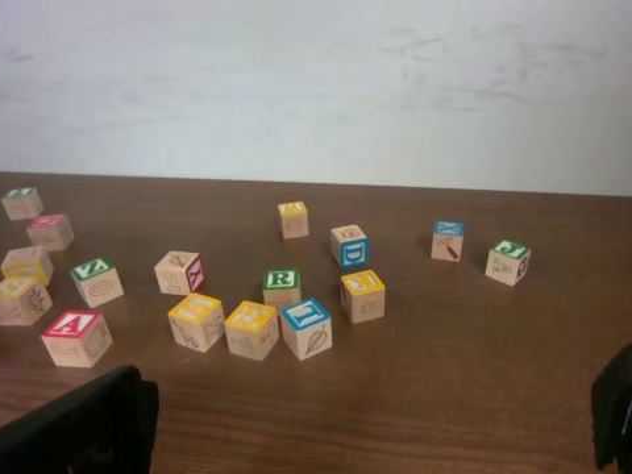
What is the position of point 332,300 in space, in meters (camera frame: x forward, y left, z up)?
(0.404, -0.017, -0.060)

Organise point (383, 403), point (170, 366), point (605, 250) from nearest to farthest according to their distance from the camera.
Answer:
point (383, 403)
point (170, 366)
point (605, 250)

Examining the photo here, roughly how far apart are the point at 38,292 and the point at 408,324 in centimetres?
33.0

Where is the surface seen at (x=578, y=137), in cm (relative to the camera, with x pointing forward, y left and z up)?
(55.7, -36.4, 13.8)

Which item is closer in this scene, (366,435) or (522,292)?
(366,435)

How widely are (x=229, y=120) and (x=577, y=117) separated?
19.13 inches

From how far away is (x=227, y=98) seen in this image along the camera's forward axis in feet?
2.03

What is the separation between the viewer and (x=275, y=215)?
56.8 cm

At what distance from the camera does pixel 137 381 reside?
90 millimetres

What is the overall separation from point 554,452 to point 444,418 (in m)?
0.07

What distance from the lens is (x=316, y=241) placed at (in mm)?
501

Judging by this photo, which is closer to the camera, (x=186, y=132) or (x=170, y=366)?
(x=170, y=366)

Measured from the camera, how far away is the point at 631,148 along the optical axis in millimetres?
550

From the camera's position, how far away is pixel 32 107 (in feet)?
2.22

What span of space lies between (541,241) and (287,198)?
338 millimetres

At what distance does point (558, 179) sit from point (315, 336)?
46.6 centimetres

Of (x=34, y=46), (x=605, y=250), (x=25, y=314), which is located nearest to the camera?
(x=25, y=314)

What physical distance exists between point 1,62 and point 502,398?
0.77m

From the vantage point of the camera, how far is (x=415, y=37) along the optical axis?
536mm

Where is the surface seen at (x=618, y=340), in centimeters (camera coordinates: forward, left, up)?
(33.7, -25.5, -8.7)

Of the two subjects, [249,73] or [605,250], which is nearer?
[605,250]

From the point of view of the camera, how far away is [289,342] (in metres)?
0.34

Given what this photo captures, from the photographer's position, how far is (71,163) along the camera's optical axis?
2.349 feet
